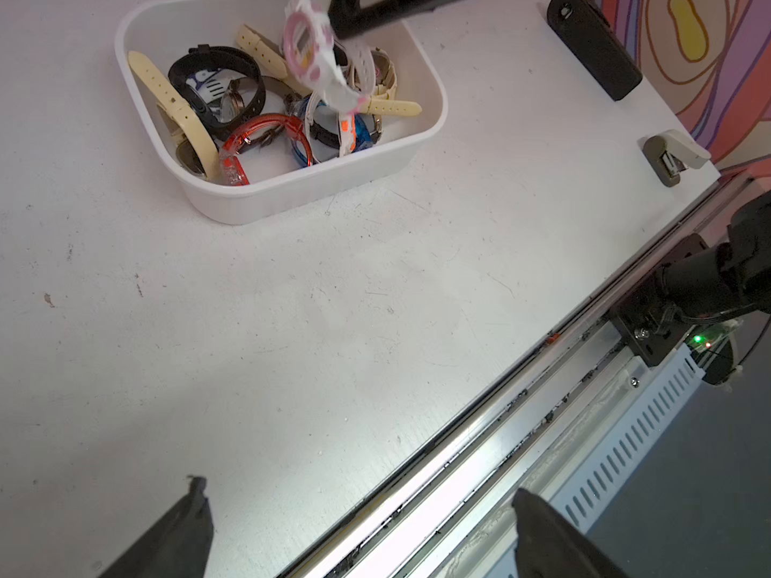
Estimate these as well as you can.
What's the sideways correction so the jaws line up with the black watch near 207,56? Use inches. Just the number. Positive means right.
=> -4.8
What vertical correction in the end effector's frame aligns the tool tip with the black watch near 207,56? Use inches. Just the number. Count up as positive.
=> 5.1
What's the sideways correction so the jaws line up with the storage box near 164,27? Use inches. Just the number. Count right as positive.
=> -5.8
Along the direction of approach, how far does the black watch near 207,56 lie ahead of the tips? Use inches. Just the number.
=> 11.4
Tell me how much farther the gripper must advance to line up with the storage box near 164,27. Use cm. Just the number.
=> 27.4
